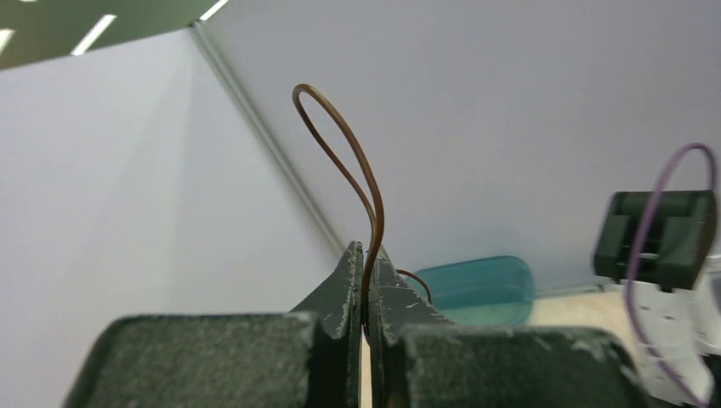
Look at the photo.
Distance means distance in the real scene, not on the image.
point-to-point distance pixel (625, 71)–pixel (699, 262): 45.0 cm
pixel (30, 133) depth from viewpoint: 57.7 cm
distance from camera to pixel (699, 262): 36.7 cm
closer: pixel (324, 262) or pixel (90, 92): Pixel (90, 92)
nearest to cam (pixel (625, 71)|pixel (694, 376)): Pixel (694, 376)
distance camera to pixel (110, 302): 60.8 cm
